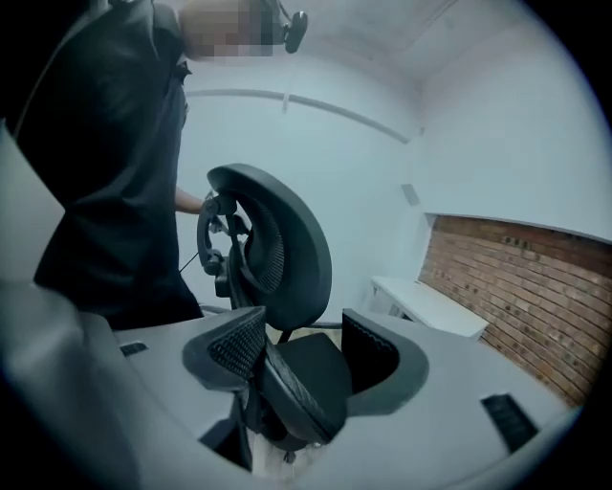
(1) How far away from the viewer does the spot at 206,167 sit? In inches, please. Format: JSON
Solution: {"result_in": 41.2}
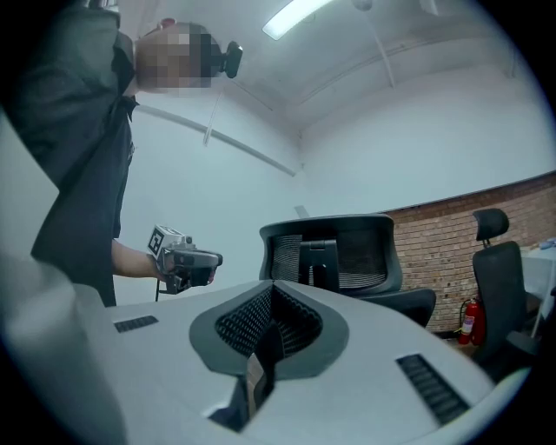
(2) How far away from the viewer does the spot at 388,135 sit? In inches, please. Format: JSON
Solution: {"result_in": 45.4}
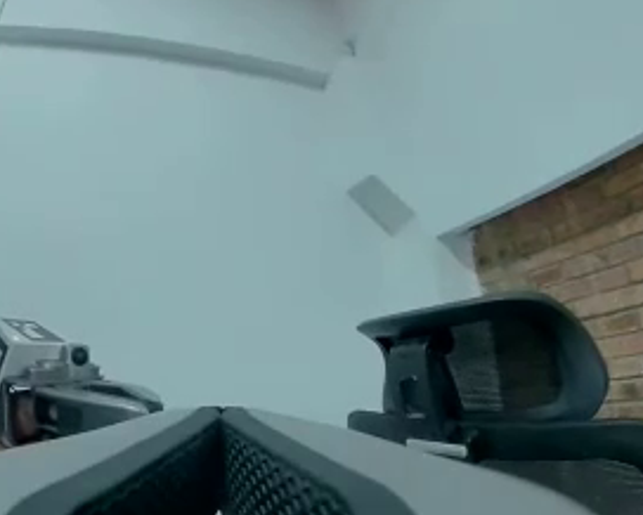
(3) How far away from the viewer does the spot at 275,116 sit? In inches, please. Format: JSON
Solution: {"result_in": 49.9}
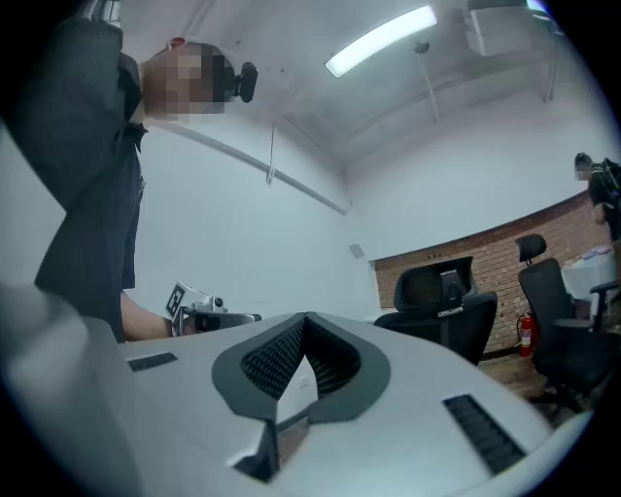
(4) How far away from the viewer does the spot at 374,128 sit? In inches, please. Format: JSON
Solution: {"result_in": 68.1}
